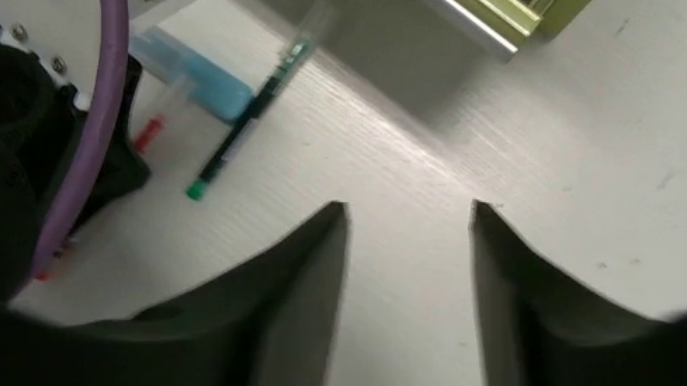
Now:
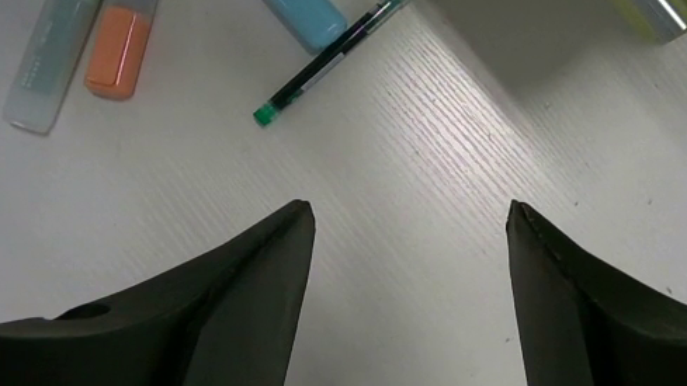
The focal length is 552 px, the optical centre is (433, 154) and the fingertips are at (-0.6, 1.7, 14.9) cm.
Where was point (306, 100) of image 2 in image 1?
[230, 168]
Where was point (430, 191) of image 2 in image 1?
[366, 223]
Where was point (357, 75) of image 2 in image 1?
[272, 133]
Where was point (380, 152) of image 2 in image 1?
[310, 198]
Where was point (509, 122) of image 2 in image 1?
[423, 146]
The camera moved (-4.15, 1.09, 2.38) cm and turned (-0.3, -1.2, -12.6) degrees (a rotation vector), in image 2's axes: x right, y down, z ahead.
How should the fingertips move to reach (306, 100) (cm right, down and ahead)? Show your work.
In image 1: (230, 168)
Lens distortion: small
With the camera's turn undone = (230, 168) rotated by (0.3, 1.2, 12.6) degrees = (245, 122)
Shift in x = 245 - 306 = -61 px
Pixels from centre = 245 - 433 = -188 px
Depth = (focal length * move right - pixels from centre * move ahead) / shift = (552 * (-4.15) - (-188) * 2.38) / (-61) = (-2290.8 - (-447.44)) / (-61) = -1843.36 / (-61) = 30.2 cm
Right of the camera = (x - centre x) * depth / focal length = (306 - 433) * 30.2 / 552 = -6.9 cm
Down from the camera = (y - centre y) * depth / focal length = (100 - 154) * 30.2 / 552 = -3.0 cm
From the fingertips = (right, down, depth) - fingertips = (-6.9, -3.0, 30.2) - (-0.6, 1.7, 14.9) = (-6.3, -4.7, 15.3) cm
Is that point where the fingertips would close? no
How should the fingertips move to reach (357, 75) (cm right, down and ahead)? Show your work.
In image 1: (272, 133)
Lens distortion: small
With the camera's turn undone = (272, 133) rotated by (0.3, 1.2, 12.6) degrees = (293, 97)
Shift in x = 293 - 357 = -64 px
Pixels from centre = 293 - 433 = -140 px
Depth = (focal length * move right - pixels from centre * move ahead) / shift = (552 * (-4.15) - (-140) * 2.38) / (-64) = (-2290.8 - (-333.2)) / (-64) = -1957.6 / (-64) = 30.6 cm
Right of the camera = (x - centre x) * depth / focal length = (357 - 433) * 30.6 / 552 = -4.2 cm
Down from the camera = (y - centre y) * depth / focal length = (75 - 154) * 30.6 / 552 = -4.4 cm
From the fingertips = (right, down, depth) - fingertips = (-4.2, -4.4, 30.6) - (-0.6, 1.7, 14.9) = (-3.6, -6.1, 15.7) cm
Is that point where the fingertips would close? no
